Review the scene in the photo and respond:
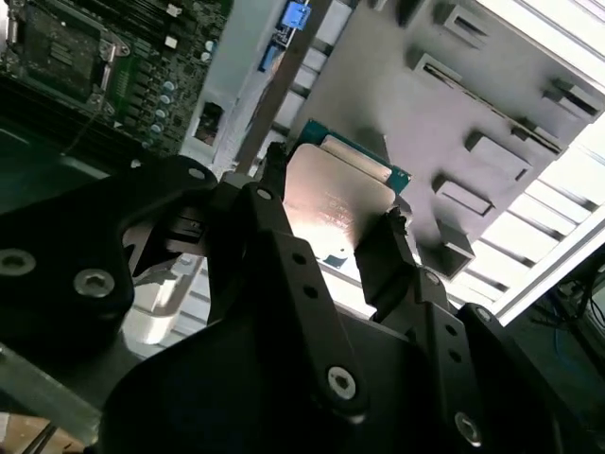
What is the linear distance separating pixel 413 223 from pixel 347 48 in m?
0.178

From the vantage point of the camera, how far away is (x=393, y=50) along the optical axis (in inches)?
11.79

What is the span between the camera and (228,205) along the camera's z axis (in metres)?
0.108

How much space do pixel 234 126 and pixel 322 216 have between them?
8.7cm

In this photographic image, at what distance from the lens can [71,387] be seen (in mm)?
56

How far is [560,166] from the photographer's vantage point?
0.341 m

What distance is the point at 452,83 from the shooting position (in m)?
0.296

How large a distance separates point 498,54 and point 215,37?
0.224 m

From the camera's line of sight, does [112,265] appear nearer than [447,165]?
Yes

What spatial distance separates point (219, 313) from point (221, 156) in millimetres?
133

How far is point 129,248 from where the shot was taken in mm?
87

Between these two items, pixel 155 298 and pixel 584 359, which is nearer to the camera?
pixel 155 298

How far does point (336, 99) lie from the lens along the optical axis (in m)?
0.324

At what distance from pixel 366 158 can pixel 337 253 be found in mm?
42

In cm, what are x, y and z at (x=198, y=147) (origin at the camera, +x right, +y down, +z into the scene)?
(-4.9, -3.8, 18.2)

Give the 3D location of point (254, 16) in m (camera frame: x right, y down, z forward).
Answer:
(-0.019, -0.084, 0.150)

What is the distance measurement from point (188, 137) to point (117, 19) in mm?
187

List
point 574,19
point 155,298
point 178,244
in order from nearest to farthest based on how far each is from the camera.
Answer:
point 178,244, point 155,298, point 574,19

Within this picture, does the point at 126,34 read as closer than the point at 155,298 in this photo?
No

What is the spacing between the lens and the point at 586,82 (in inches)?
11.74

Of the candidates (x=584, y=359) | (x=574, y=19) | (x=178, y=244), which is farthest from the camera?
(x=584, y=359)

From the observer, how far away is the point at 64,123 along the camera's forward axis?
0.340 meters

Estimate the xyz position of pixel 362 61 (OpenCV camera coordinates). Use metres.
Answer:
(0.051, -0.134, 0.306)
